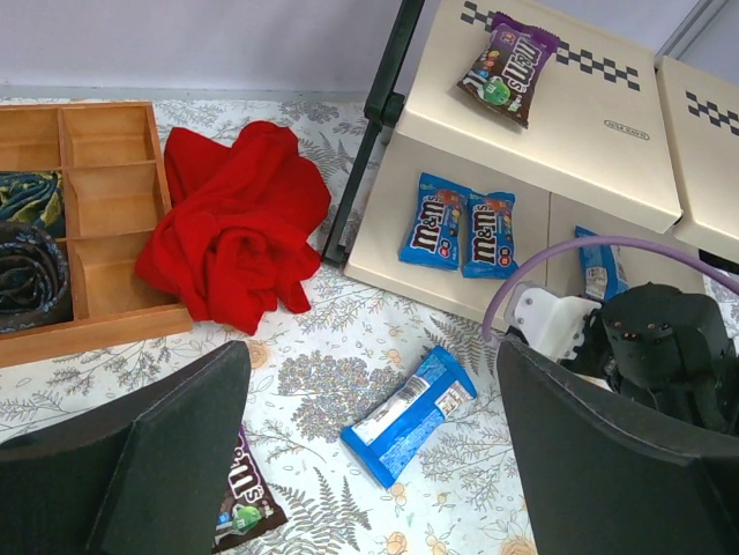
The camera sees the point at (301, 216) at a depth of 538mm.
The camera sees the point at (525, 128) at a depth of 370mm.
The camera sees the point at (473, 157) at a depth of 373mm.
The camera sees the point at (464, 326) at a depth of 551mm.
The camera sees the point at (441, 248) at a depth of 541mm.
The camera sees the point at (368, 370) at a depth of 497mm.
